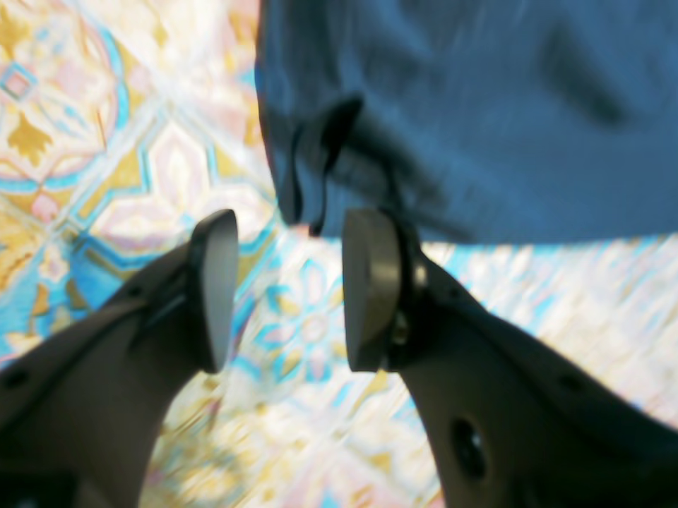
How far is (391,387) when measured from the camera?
0.755ft

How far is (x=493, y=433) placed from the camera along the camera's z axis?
70 mm

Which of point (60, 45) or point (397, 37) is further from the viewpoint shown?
point (397, 37)

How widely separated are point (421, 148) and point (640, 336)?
22.7 cm

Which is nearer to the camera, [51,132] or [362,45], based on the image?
[51,132]

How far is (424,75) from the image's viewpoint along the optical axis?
0.215 m

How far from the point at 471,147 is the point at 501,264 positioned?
2.93 inches

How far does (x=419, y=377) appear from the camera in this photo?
9.5cm

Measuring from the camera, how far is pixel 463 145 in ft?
0.747

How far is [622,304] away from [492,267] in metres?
0.117

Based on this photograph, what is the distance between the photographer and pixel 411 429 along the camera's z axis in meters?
0.238

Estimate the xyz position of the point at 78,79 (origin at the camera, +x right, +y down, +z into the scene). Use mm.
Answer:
(-115, -77, 159)

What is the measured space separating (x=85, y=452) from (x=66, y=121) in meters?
0.157

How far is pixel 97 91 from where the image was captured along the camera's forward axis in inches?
6.36

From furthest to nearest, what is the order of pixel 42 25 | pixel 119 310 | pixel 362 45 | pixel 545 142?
pixel 545 142 > pixel 362 45 > pixel 42 25 > pixel 119 310

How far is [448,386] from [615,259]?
26.0 cm

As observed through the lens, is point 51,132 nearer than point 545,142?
Yes

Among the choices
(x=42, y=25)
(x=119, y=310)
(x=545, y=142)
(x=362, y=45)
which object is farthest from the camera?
(x=545, y=142)

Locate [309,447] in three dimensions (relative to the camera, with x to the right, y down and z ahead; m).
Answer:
(-0.017, 0.110, 0.215)

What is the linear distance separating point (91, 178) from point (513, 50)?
238 millimetres

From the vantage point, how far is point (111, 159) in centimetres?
16.6

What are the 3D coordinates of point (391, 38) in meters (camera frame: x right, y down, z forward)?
(0.027, -0.113, 0.205)

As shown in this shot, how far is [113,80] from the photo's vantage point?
163 millimetres
